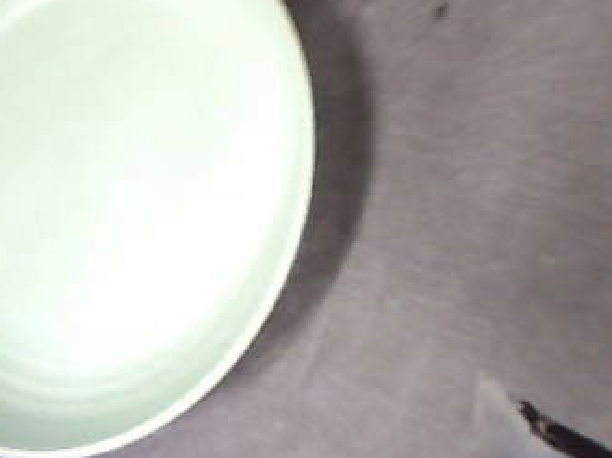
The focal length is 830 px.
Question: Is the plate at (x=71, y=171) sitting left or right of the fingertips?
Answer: left

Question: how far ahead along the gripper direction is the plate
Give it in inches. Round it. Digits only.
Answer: 7

